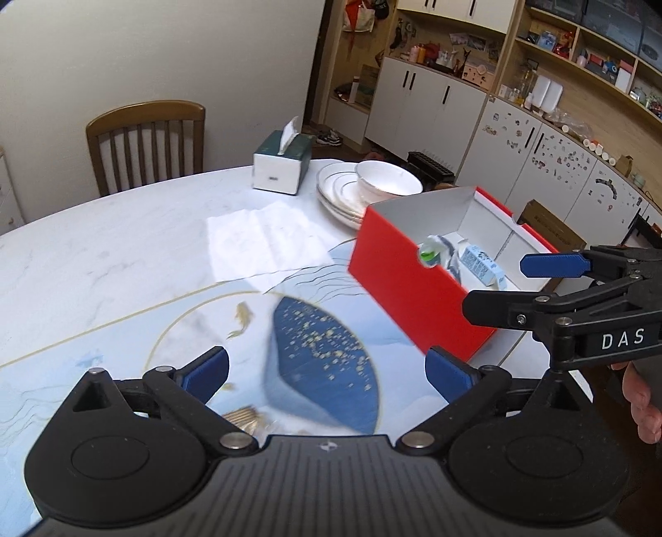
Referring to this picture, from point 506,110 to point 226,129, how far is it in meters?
1.66

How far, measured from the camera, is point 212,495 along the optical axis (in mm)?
42

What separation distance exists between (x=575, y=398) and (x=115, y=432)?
12.3 centimetres

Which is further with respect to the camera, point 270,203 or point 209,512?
point 270,203

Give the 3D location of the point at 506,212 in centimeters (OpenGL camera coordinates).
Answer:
(31.1, 10.9, -46.9)

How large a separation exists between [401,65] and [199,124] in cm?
188.0

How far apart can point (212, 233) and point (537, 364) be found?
1.724 ft

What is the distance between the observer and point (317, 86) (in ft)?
9.10

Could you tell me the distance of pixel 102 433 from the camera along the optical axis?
0.05m

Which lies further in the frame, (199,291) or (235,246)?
(235,246)

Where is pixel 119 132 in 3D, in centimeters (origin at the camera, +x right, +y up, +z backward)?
(-74.9, 51.7, -84.3)

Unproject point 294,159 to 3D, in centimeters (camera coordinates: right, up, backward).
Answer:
(-5.7, 19.9, -50.4)

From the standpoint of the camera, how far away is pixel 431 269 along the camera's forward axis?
12.31 inches

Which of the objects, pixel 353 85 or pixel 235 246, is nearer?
pixel 235 246

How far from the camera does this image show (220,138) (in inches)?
44.58

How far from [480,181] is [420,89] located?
851mm

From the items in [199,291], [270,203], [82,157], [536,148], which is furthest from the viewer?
[536,148]

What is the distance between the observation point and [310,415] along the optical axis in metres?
0.28

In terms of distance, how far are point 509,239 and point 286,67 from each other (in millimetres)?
1104

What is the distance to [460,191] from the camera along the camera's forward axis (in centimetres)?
47.9

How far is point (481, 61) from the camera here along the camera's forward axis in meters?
1.66

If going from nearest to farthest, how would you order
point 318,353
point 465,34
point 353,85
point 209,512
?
point 209,512, point 318,353, point 465,34, point 353,85

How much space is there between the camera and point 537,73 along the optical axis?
4.668ft
